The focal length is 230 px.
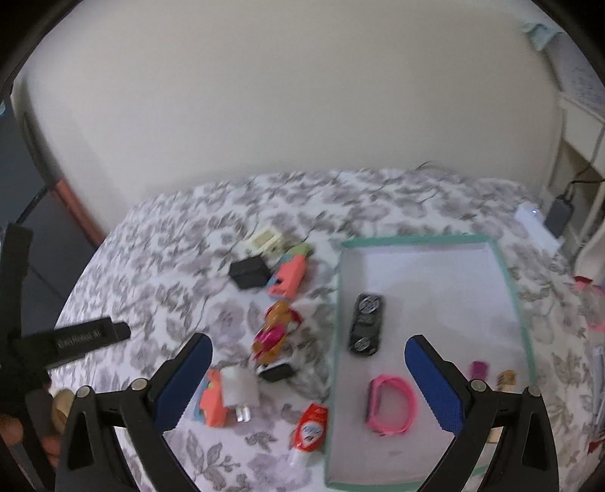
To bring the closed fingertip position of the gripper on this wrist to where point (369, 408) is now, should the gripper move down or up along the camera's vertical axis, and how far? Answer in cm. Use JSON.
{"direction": "down", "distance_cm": 9.8}

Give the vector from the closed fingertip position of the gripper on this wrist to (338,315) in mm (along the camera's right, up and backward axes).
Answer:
(34, -18, -123)

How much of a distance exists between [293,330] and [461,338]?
205 mm

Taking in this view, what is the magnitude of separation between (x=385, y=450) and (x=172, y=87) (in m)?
0.825

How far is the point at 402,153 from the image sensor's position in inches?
17.57

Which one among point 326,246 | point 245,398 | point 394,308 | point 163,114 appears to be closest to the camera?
point 245,398

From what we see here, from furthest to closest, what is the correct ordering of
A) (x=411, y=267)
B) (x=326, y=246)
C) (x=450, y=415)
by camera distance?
(x=326, y=246)
(x=411, y=267)
(x=450, y=415)

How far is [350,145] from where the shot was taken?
466 mm

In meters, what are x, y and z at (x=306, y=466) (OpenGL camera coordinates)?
(0.000, -0.203, -0.172)

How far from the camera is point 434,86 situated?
1.005ft

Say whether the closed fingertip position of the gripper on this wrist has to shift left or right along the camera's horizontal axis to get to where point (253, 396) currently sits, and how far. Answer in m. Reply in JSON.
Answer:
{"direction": "left", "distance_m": 0.058}

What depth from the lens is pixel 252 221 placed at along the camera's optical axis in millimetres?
436

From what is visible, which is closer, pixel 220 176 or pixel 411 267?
pixel 411 267

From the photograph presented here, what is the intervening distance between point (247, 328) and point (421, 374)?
0.248 metres

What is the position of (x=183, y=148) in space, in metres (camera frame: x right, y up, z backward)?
(-0.367, 0.351, -0.558)

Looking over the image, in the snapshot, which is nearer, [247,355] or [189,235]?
[247,355]

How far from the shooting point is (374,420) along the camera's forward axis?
17.6 cm

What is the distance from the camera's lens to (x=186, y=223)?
0.503 m

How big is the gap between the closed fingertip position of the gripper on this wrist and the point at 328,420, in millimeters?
128

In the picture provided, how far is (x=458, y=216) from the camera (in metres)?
0.335

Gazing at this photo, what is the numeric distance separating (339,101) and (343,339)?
450 mm

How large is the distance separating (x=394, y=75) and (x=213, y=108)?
42.9cm

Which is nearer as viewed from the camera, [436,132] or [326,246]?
[326,246]

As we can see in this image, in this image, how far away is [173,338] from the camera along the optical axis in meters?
0.303

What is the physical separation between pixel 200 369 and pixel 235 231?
37.0 centimetres

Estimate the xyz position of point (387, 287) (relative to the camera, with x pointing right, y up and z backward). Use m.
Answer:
(0.103, -0.027, -0.284)

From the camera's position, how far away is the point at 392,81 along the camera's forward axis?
0.329 m
